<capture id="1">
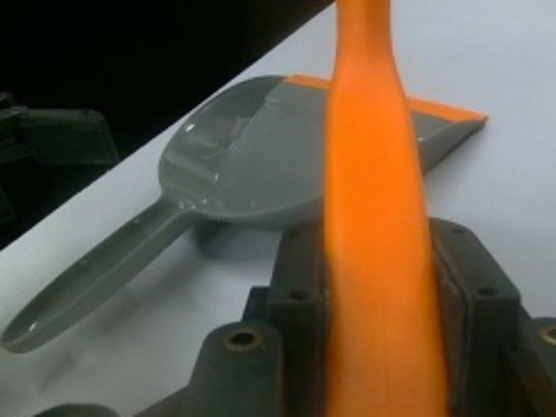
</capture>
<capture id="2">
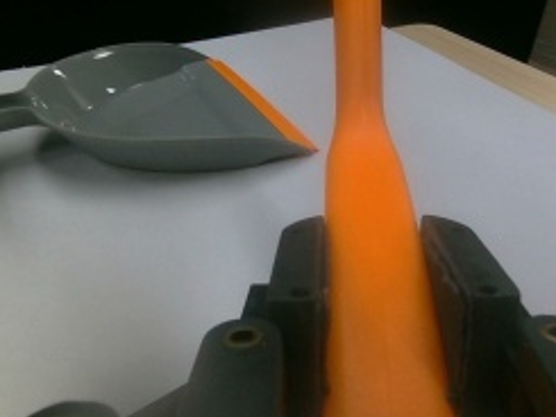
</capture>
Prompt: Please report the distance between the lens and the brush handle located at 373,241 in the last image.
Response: Depth: 3.7 in.

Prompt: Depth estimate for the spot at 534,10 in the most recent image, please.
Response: Depth: 45.1 in.

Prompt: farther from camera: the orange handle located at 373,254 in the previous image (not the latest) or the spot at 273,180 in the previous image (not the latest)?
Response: The more distant is the spot at 273,180 in the previous image (not the latest).

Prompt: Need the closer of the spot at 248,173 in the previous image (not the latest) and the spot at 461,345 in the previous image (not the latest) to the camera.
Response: The closer one is the spot at 461,345 in the previous image (not the latest).

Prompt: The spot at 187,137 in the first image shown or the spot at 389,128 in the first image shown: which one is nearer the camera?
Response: The spot at 389,128 in the first image shown is closer to the camera.

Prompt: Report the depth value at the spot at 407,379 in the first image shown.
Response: I'd say 3.0 in.

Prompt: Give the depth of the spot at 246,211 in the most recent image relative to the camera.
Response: Somewhere near 10.4 in.

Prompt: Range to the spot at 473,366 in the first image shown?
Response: It's roughly 2.8 in from the lens.

